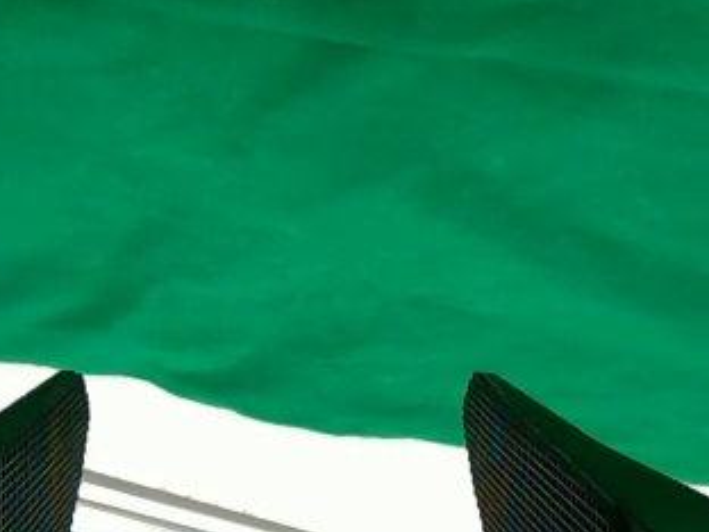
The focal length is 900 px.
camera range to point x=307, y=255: 0.23 m
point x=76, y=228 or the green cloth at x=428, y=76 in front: the green cloth at x=428, y=76
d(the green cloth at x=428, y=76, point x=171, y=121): 0.06 m
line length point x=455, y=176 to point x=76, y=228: 0.10 m
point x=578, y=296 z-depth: 0.23 m
